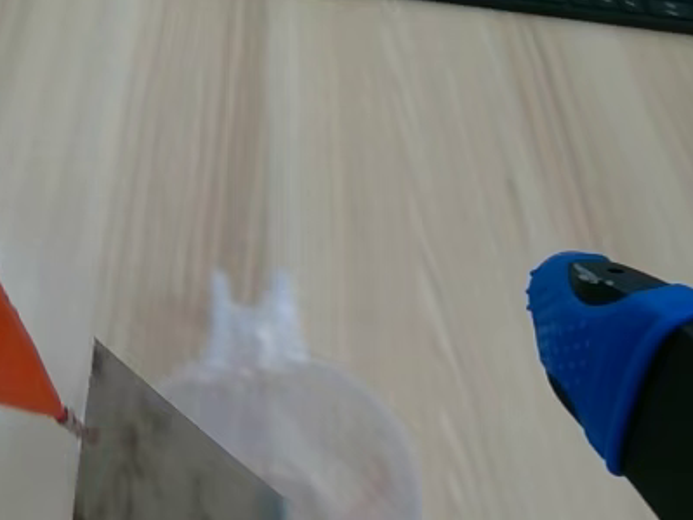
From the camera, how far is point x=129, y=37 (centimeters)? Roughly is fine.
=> 40 cm
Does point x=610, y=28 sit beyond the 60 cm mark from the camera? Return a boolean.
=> false
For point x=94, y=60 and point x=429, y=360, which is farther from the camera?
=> point x=94, y=60
